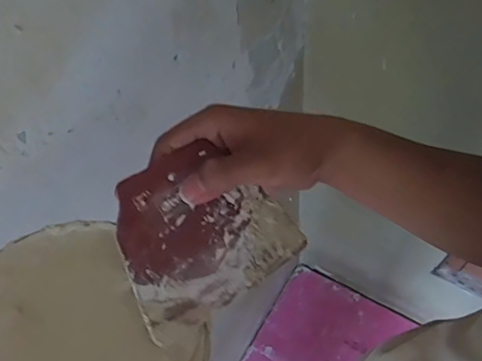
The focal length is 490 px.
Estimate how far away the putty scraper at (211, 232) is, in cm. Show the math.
Endpoints: (145, 323), (294, 221)
True size ≈ 12.2 cm
Size in pixels = sqrt((294 - 145)^2 + (323 - 221)^2) = 181 px
Distance = focal length * true size / size in pixels = 490 * 12.2 / 181 = 33.0 cm
